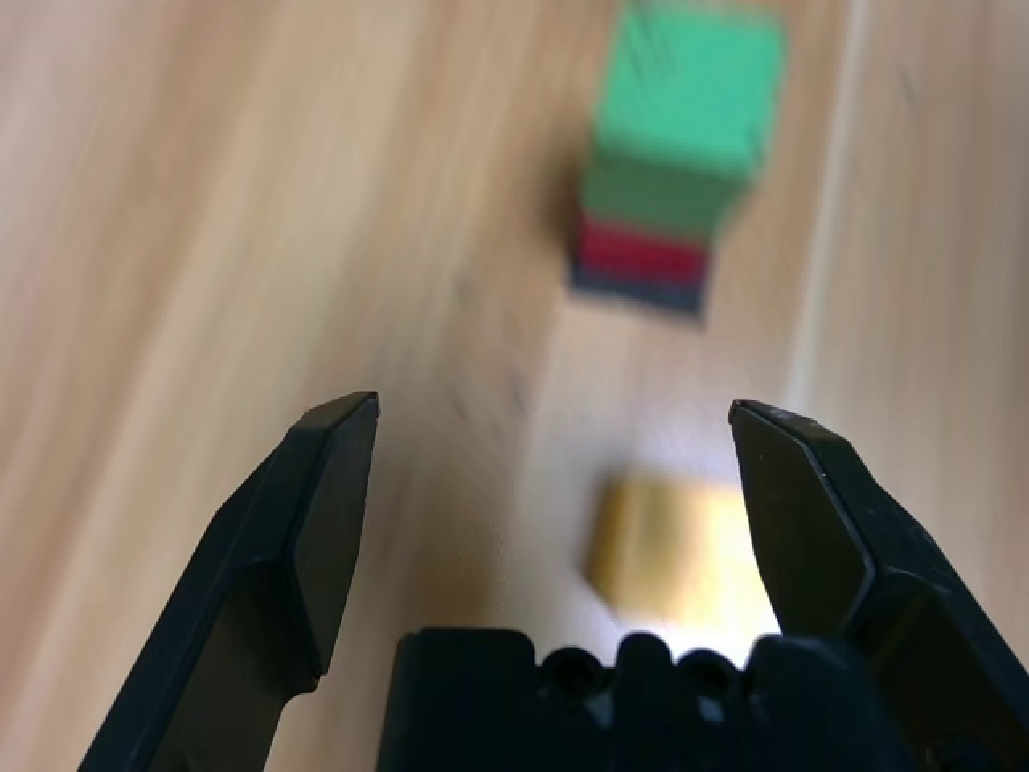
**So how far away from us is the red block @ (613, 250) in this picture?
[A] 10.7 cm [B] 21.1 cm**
B

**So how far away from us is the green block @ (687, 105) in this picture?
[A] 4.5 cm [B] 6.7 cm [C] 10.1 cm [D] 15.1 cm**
D

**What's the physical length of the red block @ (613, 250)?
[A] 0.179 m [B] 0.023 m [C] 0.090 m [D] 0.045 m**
D

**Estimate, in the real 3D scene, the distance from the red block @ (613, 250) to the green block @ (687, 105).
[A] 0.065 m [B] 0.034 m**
A

